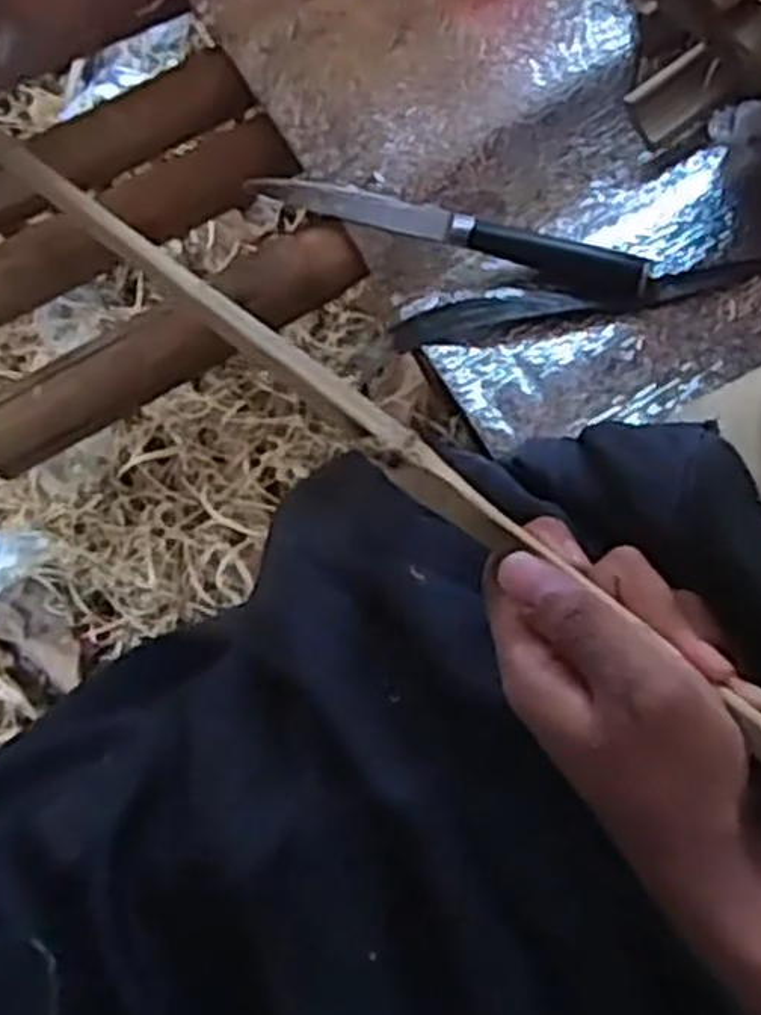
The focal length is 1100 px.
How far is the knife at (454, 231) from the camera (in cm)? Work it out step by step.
Edges: (257, 190), (646, 285)
Physical span across the view ~ 21.9 cm
Span in the image = sqrt((646 - 257)**2 + (285 - 190)**2) = 400 px
Distance = focal length * physical span / span in the image = 1100 * 21.9 / 400 = 60.2 cm
